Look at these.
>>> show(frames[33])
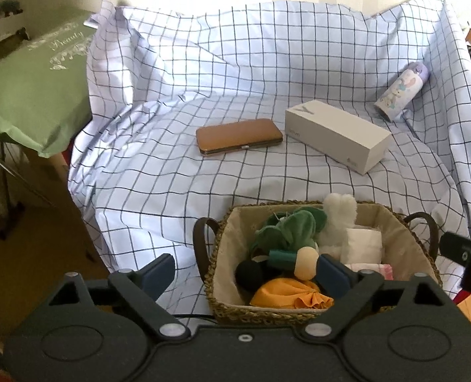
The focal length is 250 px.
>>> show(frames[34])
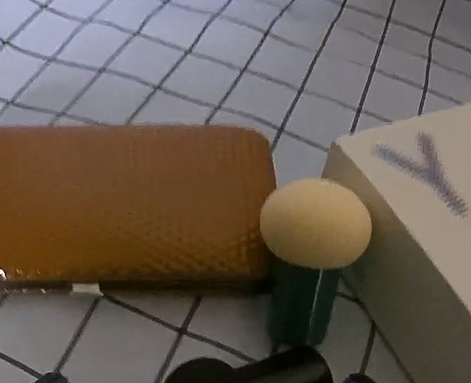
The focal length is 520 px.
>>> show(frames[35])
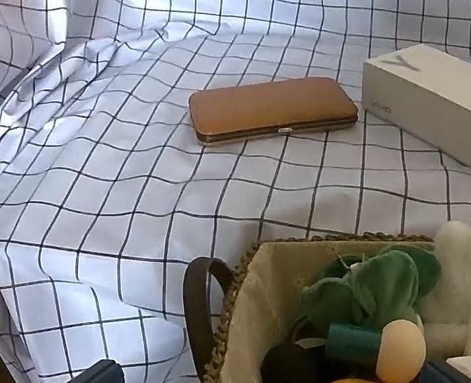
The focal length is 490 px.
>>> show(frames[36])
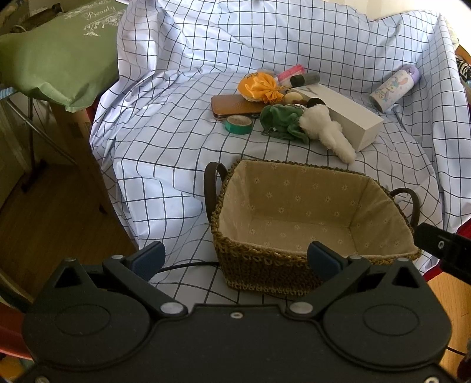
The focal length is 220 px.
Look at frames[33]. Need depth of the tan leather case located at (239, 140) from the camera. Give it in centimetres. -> about 41.7 cm
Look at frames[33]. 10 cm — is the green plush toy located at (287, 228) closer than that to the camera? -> nope
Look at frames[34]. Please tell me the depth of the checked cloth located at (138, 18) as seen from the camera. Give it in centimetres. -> about 30.5 cm
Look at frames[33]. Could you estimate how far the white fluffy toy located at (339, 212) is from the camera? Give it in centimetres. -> about 29.7 cm
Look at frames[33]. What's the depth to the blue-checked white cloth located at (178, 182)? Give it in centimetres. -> about 36.9 cm
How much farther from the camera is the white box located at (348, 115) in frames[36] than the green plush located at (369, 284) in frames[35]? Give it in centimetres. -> 5.4 cm
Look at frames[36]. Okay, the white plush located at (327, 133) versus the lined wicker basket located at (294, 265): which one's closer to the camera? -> the lined wicker basket
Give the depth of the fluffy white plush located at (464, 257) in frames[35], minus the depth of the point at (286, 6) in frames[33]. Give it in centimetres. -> -17.8 cm
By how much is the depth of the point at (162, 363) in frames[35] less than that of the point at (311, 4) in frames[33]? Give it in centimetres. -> 9.7 cm
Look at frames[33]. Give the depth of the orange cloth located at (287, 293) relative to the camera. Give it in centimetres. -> about 23.1 cm
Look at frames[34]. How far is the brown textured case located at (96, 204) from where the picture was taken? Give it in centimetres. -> about 18.9 cm
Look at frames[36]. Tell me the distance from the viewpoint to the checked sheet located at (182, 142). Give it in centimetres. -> about 35.5 cm
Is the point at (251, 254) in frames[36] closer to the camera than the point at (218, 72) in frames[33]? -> yep
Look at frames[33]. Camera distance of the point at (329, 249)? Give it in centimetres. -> about 29.4 cm
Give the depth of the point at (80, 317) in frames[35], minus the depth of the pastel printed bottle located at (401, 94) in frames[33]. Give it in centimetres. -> -8.2 cm
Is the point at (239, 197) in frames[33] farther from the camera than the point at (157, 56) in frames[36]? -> nope
